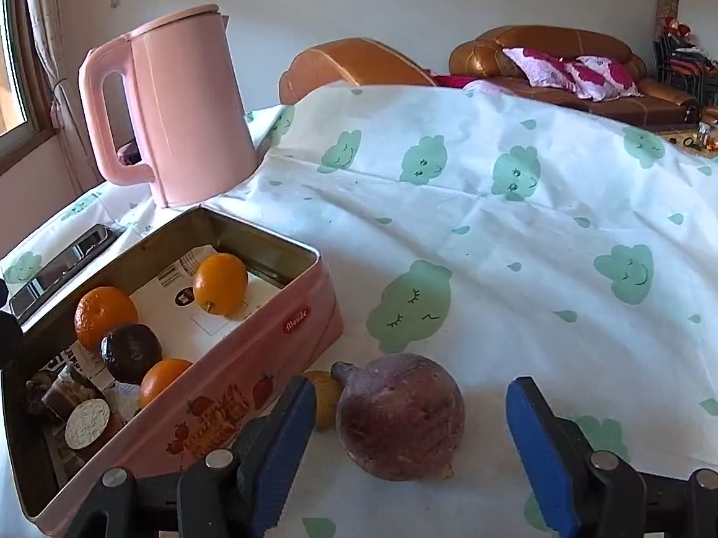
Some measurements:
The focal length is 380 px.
camera-to-cloud-print tablecloth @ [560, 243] distance - 258 mm
width of the purple-brown fruit - 45 mm
more distant: the pink tin or the purple-brown fruit - the pink tin
range the purple-brown fruit @ [401, 416] to the cloud-print tablecloth @ [560, 243] - 195 mm
